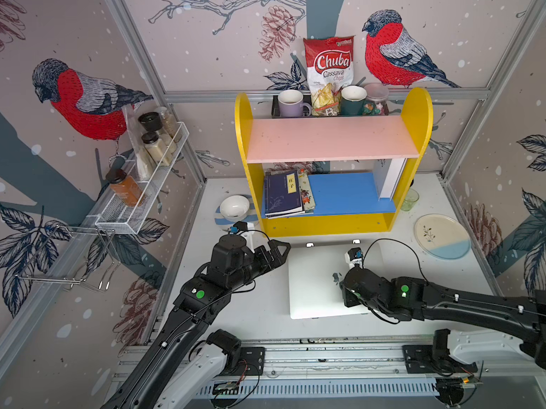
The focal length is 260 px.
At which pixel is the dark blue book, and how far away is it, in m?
(282, 197), 0.929 m
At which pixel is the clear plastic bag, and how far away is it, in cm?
(144, 168), 71.3 cm
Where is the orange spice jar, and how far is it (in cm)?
(123, 184), 66.0 cm
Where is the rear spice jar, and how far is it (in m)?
(170, 123), 0.861 m
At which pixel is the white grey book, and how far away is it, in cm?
(394, 175), 86.1 cm
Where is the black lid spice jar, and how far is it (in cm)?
(149, 121), 78.1 cm
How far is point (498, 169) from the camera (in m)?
0.934
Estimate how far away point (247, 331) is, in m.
0.797
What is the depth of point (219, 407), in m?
0.681
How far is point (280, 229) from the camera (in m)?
1.024
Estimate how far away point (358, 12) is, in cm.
78.6
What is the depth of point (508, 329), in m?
0.445
